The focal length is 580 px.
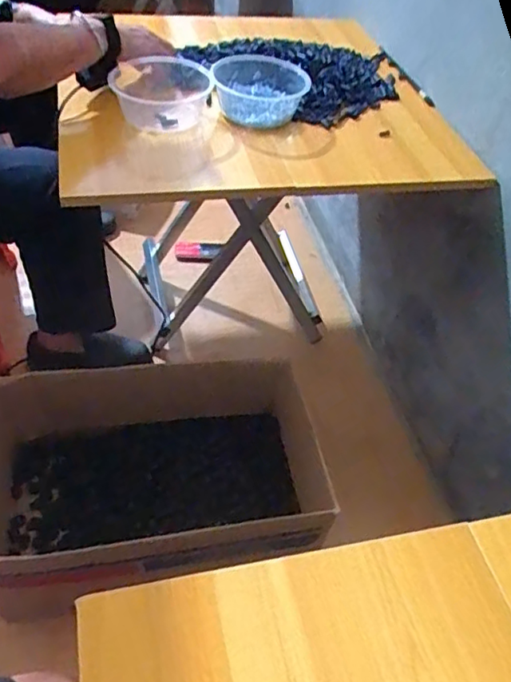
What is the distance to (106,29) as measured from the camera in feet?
2.70

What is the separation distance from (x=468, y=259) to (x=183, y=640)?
0.74 metres

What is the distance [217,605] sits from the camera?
0.40m

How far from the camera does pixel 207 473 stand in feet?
3.20

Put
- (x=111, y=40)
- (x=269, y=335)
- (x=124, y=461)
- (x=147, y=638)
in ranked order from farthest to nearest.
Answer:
(x=269, y=335) → (x=124, y=461) → (x=111, y=40) → (x=147, y=638)

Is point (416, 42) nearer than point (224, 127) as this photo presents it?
No

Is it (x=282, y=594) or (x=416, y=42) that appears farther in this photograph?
(x=416, y=42)

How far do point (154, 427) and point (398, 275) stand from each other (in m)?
0.57

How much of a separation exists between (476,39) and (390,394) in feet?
2.17

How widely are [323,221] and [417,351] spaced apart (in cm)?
52.4

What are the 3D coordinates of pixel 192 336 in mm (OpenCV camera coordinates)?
(-140, -10, 1274)

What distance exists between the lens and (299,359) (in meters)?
1.27

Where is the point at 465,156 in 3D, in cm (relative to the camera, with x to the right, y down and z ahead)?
(31.1, -27.4, 86.7)

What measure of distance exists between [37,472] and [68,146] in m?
0.54

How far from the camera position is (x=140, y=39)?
0.92 m

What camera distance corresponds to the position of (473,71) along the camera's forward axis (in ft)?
2.84

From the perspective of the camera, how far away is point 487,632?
1.284ft

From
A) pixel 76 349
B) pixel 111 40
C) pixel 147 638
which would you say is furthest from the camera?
pixel 76 349

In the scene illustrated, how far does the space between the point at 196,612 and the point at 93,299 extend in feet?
2.51

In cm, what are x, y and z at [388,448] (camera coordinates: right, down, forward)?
(27.1, 21.9, 118.3)

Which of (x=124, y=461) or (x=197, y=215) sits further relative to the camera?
(x=197, y=215)

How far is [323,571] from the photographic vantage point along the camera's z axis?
16.36 inches

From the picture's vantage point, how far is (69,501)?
964mm
